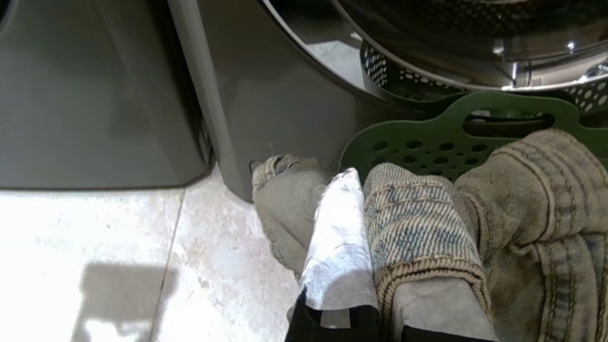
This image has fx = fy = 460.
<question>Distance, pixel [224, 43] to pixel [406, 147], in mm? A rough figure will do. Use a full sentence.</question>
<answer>The segment joining pixel [224, 43] and pixel [406, 147] has a length of 225mm.</answer>
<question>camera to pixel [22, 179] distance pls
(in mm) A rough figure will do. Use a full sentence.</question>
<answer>Relative to the camera, pixel [22, 179] sits at a depth of 764mm.</answer>
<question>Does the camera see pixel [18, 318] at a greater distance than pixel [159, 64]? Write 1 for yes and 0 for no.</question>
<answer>1</answer>
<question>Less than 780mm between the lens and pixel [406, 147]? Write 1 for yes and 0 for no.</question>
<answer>1</answer>
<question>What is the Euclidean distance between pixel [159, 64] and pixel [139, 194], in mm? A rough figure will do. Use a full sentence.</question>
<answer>The distance from pixel [159, 64] to pixel [139, 194] is 300mm.</answer>
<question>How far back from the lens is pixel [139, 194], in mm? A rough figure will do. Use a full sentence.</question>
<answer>Pixel [139, 194] has a depth from the camera of 805mm.</answer>
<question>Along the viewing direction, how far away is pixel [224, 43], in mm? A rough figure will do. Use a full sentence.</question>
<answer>The camera's distance to pixel [224, 43] comes out to 477mm.</answer>
